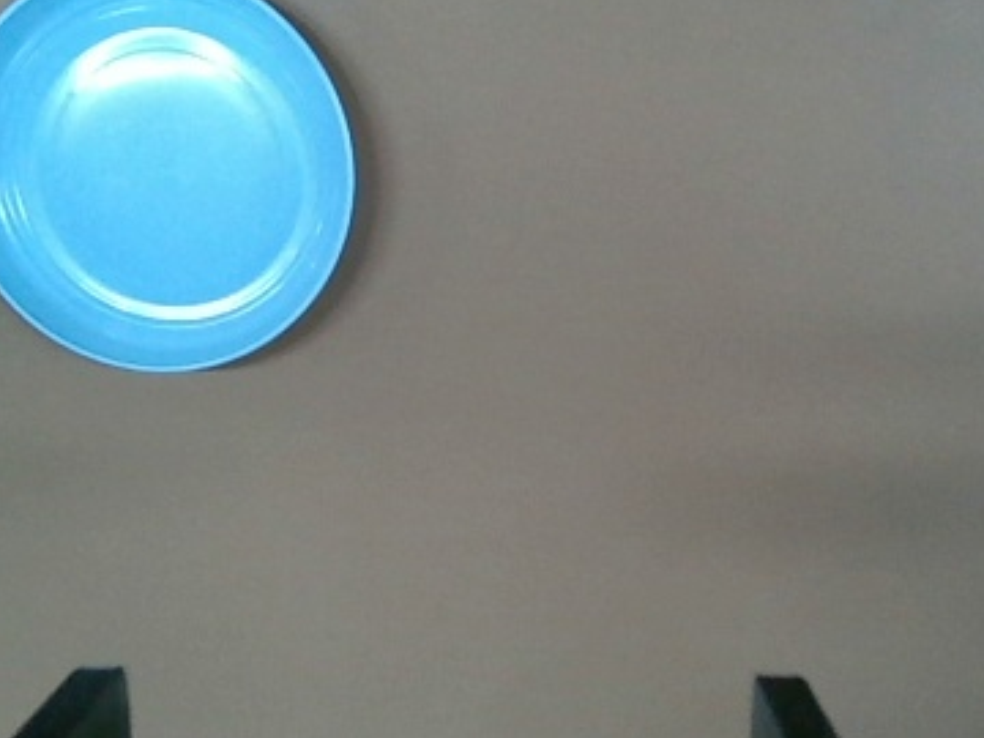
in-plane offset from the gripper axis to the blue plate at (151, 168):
left 6.6 in; up 3.6 in
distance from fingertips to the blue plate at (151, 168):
16.5 in
